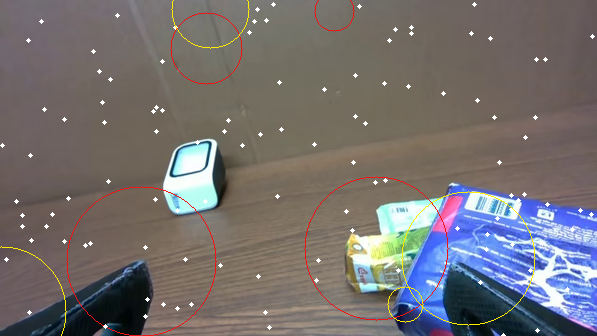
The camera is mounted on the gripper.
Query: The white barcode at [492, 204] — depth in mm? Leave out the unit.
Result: 218
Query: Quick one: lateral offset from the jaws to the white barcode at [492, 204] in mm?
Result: 142 right
